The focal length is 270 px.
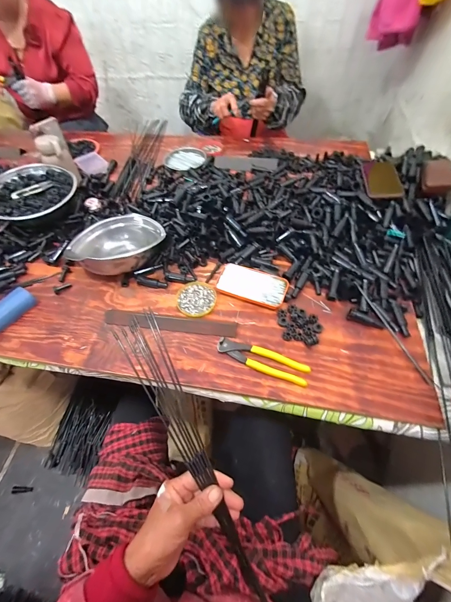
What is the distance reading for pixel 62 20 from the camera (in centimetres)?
104.2

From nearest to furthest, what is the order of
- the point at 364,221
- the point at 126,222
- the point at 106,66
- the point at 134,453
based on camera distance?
1. the point at 134,453
2. the point at 126,222
3. the point at 364,221
4. the point at 106,66

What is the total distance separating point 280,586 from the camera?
15.72 inches

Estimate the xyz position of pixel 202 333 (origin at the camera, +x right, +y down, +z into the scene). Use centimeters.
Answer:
(-4.7, 6.6, 55.0)

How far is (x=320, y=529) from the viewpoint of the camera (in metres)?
0.824

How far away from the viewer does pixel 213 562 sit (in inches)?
15.03

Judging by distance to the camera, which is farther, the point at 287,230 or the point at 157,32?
the point at 157,32

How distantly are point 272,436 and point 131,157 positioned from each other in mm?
945

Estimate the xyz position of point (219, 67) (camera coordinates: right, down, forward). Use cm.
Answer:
(-2.9, -93.3, 111.8)

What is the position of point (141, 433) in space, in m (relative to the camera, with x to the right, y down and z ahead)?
(-0.186, 0.293, 0.592)

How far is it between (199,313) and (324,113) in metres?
1.794

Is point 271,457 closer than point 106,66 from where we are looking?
Yes

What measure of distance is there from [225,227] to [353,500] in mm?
748

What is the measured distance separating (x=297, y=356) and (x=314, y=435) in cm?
77.1

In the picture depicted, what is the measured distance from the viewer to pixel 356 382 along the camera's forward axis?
47.9 cm

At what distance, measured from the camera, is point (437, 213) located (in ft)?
2.250

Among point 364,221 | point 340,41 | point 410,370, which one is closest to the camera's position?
point 410,370

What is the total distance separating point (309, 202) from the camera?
28.53 inches

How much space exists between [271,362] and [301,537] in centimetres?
29.7

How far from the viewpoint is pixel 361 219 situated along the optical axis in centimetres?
69.2

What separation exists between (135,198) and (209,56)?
29.77 inches

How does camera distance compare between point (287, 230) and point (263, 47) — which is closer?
point (287, 230)

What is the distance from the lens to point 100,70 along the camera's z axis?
159.0cm
